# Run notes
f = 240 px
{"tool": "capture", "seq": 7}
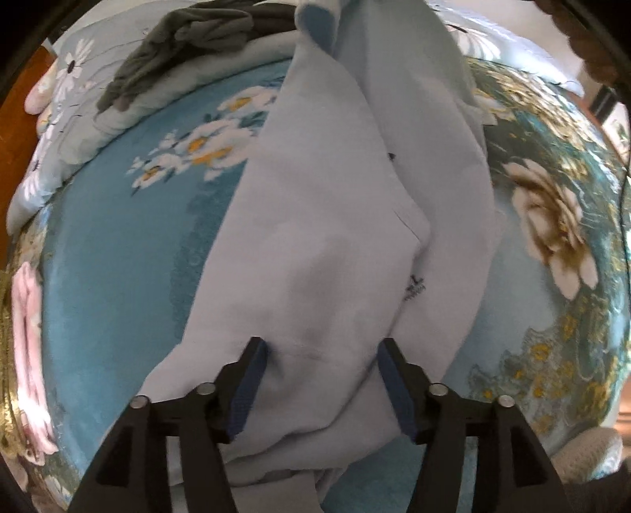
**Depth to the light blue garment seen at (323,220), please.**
~14.1cm.

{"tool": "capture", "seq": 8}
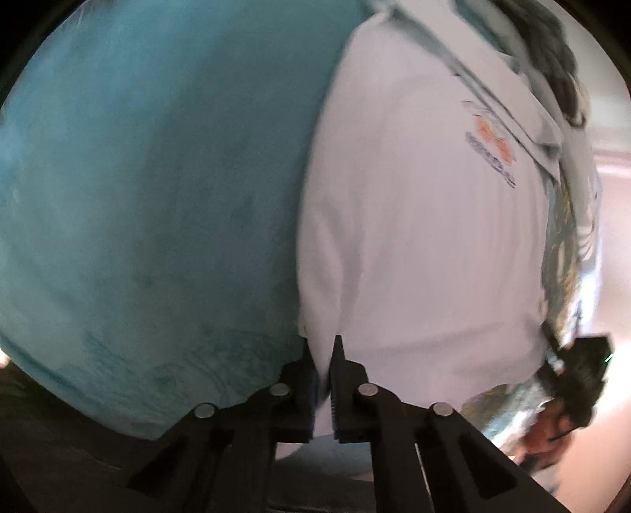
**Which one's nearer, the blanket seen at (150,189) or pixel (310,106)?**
The blanket seen at (150,189).

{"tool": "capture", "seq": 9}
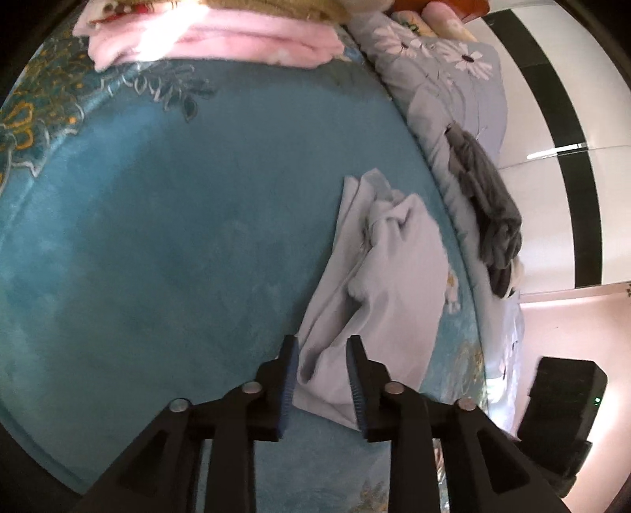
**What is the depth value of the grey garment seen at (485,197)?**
~37.6cm.

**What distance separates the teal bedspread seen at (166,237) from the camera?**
~13.4cm.

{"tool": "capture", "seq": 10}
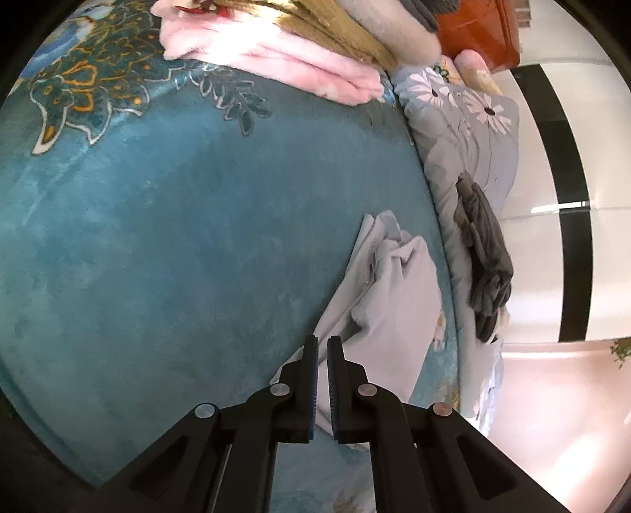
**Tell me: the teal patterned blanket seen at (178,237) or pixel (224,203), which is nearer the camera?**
The teal patterned blanket seen at (178,237).

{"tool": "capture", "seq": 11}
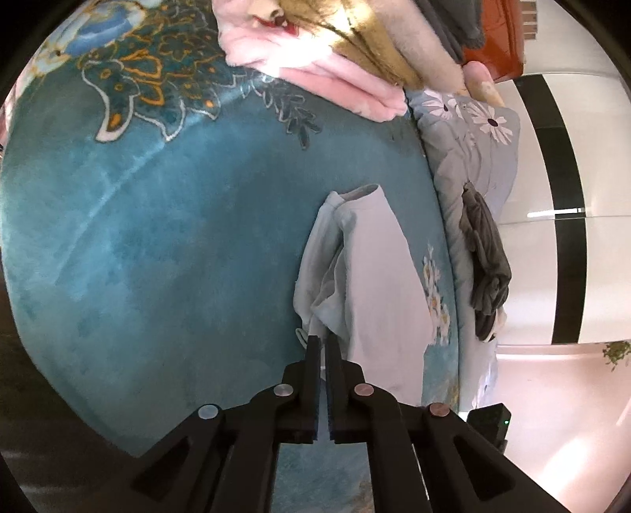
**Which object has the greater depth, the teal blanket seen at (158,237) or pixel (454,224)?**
Pixel (454,224).

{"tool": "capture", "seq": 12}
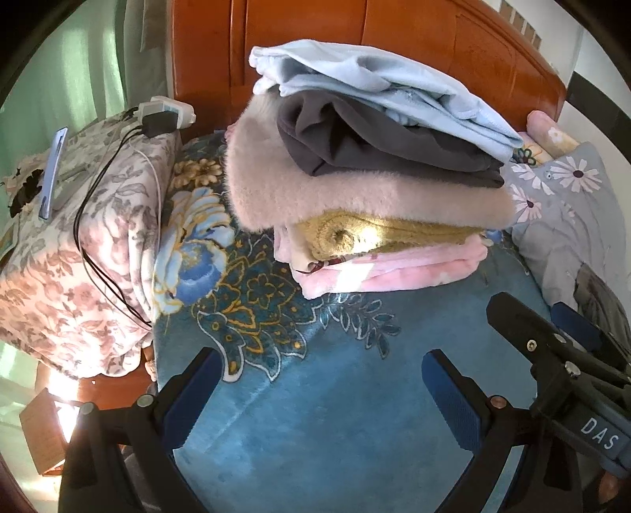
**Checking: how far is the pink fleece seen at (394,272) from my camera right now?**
~30.3cm.

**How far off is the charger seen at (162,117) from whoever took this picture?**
~33.3cm.

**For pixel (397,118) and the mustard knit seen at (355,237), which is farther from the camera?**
The mustard knit seen at (355,237).

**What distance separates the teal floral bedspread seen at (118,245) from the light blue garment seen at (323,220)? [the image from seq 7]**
~22.5cm.

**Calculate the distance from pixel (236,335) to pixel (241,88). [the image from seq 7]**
~31.0cm.

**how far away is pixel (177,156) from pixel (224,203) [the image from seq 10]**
~5.4cm.

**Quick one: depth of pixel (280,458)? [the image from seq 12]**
~18.6cm.

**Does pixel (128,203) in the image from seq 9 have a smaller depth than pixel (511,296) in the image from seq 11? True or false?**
True.

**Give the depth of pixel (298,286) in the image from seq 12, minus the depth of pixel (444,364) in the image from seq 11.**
-18.9cm.

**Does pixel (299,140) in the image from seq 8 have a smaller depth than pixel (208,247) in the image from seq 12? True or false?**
True.

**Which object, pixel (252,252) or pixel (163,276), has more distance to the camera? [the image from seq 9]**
Pixel (252,252).

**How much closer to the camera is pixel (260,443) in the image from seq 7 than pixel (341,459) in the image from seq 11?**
11.8cm.

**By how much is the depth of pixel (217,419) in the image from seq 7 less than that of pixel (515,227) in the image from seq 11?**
121.4cm.

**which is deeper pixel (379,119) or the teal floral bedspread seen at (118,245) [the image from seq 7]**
The teal floral bedspread seen at (118,245).

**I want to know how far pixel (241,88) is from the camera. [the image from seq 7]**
~24.3cm.

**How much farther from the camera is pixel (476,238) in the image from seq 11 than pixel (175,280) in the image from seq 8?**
35.6cm.

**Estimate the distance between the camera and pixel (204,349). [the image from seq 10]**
~14.9cm.

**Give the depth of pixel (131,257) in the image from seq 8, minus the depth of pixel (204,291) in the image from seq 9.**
-3.4cm.

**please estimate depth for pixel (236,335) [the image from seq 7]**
~12.6cm.

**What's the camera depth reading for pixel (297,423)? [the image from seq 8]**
~6.7cm.

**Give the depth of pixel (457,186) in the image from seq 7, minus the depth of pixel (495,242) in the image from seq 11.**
-33.8cm.

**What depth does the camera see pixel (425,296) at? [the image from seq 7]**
~13.0cm.

